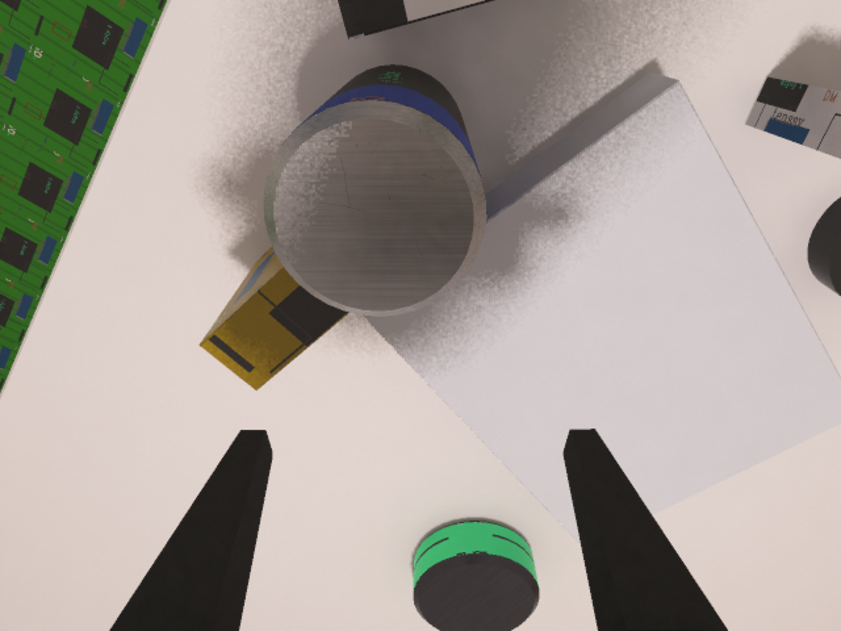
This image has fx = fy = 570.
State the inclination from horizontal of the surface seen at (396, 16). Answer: About 1 deg.
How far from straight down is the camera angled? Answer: About 28 deg.
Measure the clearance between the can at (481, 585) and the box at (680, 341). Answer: About 4.1 cm.
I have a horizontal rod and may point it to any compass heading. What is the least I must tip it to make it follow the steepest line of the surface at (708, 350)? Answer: About 0 deg.
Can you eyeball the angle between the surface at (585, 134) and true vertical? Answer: About 0 deg.
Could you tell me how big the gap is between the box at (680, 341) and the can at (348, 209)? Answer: About 1.6 cm.
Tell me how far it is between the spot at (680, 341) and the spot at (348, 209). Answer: About 19.6 cm.
